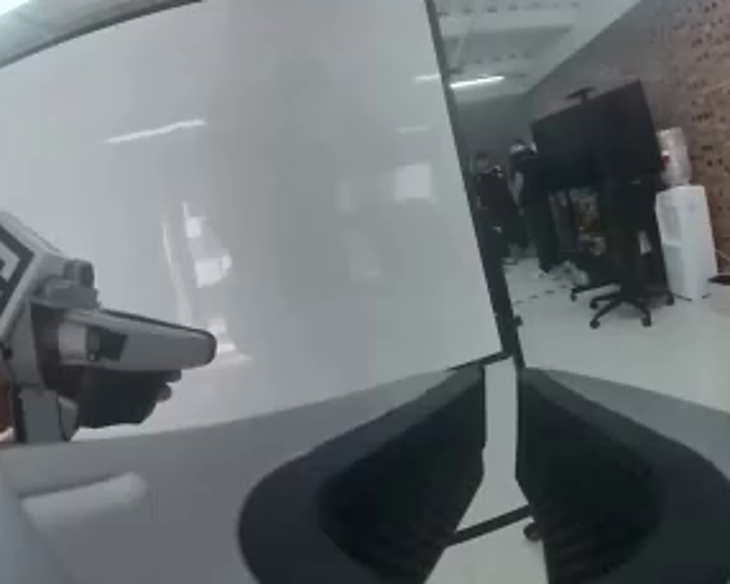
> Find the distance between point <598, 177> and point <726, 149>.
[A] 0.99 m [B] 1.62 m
[A]
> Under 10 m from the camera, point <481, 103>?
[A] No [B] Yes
[B]
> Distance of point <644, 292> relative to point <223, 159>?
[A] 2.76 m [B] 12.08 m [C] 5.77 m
[A]
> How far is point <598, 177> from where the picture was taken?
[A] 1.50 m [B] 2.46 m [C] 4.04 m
[B]
